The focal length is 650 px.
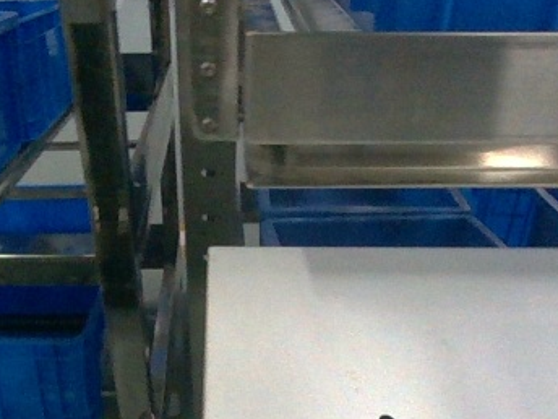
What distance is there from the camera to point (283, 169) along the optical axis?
0.468 m

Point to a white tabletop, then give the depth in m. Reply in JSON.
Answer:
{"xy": [454, 356], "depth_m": 0.444}

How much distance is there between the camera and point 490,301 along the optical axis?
49.4 centimetres

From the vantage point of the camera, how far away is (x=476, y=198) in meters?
1.222

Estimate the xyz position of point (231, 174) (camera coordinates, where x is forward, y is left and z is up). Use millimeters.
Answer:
(602, 45, 31)

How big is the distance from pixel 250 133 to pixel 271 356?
147mm

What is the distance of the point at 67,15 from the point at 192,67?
104 mm

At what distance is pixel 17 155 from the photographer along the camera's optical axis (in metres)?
0.875

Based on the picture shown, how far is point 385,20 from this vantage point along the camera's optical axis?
0.433m

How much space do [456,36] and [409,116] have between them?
52mm

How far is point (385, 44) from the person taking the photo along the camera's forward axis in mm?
396

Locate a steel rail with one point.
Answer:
(471, 90)

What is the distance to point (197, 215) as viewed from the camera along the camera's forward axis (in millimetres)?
627

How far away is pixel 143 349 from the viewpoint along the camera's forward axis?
2.257 feet

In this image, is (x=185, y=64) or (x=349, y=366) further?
(x=185, y=64)

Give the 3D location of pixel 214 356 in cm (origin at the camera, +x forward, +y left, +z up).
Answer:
(42.8, 4.3, -9.9)

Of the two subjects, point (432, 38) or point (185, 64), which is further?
point (185, 64)

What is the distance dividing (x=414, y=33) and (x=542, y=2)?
0.088 m
